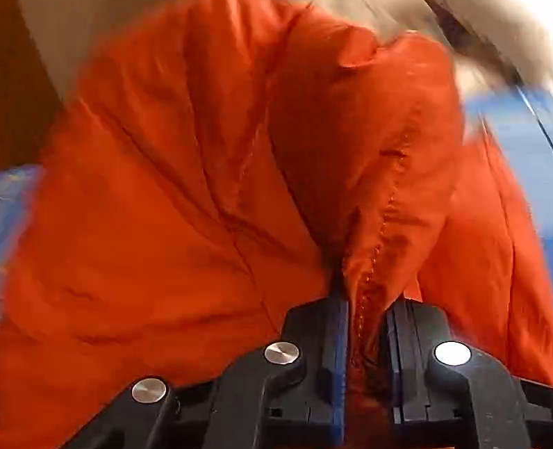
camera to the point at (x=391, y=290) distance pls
10.1 cm
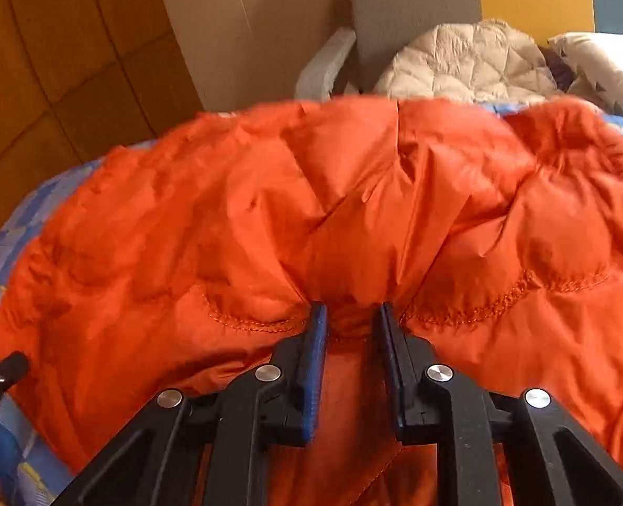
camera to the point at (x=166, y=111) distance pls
130.7 cm
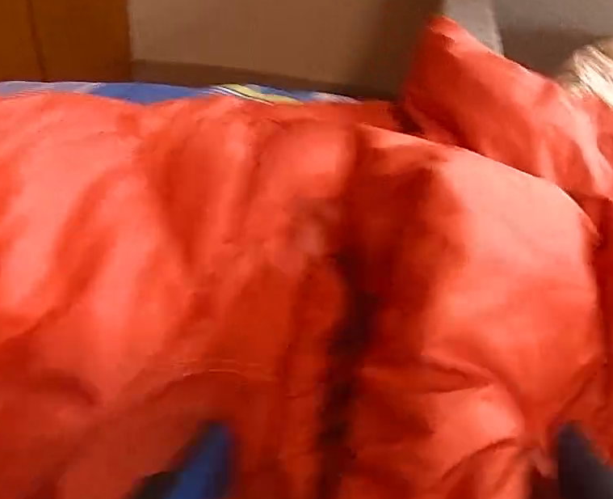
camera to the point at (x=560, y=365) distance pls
10.0 cm
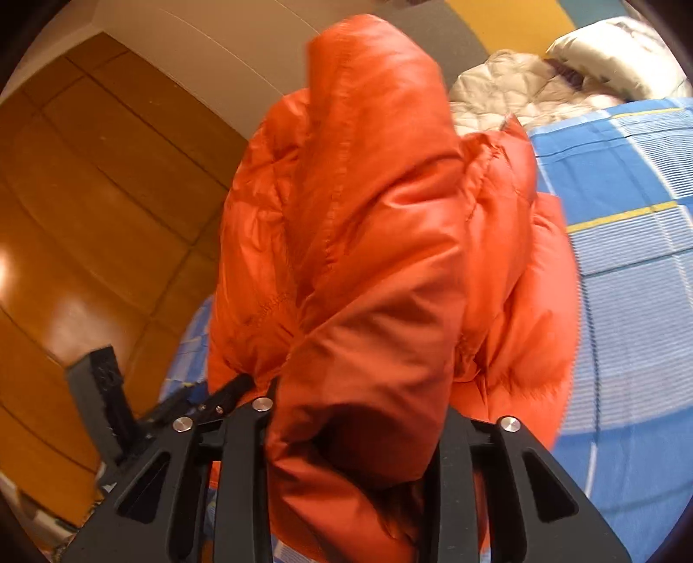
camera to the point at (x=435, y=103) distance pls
6.5 cm
